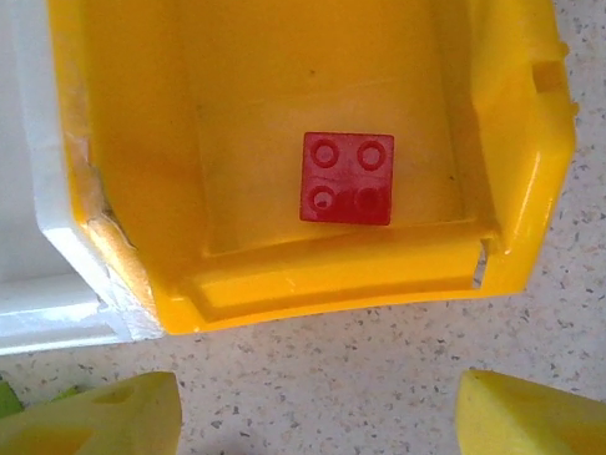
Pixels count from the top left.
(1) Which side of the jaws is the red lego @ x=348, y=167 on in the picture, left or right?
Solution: Right.
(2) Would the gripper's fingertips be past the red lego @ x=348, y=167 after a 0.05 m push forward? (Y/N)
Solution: N.
